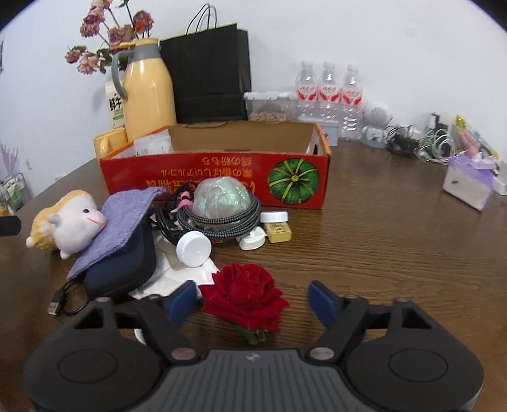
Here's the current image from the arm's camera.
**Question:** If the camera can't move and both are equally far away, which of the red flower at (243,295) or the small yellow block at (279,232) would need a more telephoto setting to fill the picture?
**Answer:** The small yellow block

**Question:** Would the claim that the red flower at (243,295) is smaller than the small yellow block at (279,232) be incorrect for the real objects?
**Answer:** Yes

